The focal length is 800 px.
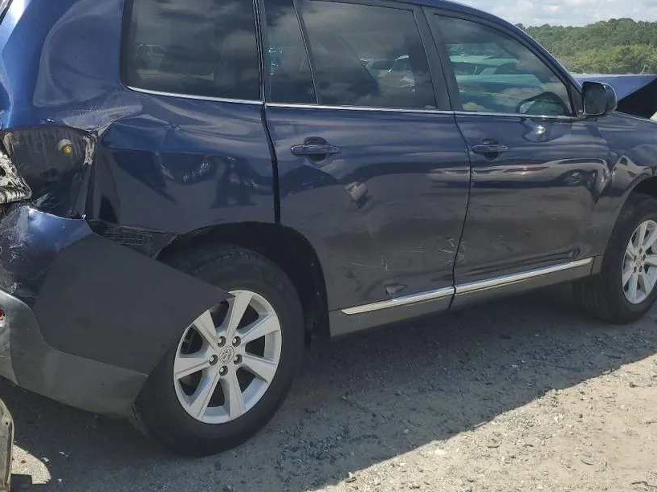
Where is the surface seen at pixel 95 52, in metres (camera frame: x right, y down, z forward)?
(-0.85, -0.71, 2.83)

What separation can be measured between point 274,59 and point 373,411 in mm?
1696

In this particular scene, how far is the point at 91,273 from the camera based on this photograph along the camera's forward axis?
272 cm

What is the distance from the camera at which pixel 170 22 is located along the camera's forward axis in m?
3.10

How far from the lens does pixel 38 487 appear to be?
299cm

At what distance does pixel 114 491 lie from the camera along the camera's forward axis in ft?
9.87

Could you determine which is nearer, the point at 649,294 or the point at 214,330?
the point at 214,330

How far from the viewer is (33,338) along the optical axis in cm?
267

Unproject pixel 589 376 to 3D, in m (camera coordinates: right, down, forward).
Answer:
(1.40, 0.70, 4.50)

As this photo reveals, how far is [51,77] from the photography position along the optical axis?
8.90ft

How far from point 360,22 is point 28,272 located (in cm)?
200

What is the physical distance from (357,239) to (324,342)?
131 centimetres

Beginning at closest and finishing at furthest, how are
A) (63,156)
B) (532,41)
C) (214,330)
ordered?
(63,156) → (214,330) → (532,41)

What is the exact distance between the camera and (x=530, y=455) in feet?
11.6

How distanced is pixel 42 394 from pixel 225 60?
58.5 inches

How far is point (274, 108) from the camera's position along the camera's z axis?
3310 millimetres

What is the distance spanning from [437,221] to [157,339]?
61.7 inches

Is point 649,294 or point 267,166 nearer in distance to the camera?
point 267,166

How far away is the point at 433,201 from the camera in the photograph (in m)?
3.84

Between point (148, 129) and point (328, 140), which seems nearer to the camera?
point (148, 129)

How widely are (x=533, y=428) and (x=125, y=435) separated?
72.2 inches

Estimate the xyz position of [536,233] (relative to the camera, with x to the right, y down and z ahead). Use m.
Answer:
(1.14, -0.07, 4.49)

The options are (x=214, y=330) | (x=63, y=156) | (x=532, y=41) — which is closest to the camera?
(x=63, y=156)
